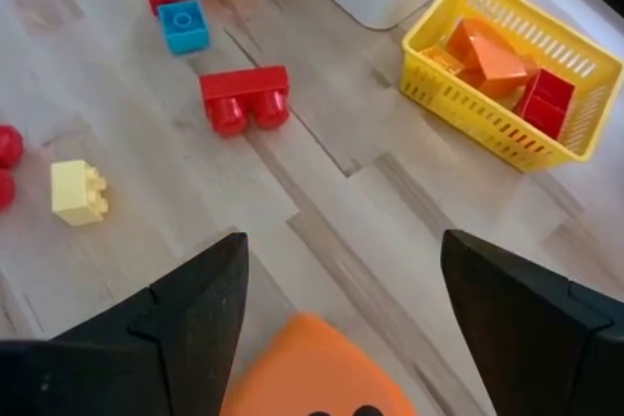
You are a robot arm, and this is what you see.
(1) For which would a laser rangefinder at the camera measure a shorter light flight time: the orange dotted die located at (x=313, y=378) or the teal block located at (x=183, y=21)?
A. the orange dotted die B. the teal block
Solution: A. the orange dotted die
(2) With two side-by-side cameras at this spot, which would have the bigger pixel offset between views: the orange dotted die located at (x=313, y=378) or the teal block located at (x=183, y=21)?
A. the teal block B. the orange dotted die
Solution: B. the orange dotted die
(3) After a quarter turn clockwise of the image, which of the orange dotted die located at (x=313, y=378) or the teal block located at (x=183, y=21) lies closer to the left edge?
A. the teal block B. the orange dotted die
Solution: B. the orange dotted die
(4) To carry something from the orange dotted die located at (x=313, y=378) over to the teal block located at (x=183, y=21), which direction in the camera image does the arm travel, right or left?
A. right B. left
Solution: B. left
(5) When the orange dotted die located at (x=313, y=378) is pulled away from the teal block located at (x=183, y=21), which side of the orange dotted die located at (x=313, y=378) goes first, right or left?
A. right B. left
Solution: A. right
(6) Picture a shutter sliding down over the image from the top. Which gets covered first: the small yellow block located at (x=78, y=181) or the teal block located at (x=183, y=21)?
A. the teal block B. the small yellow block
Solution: A. the teal block
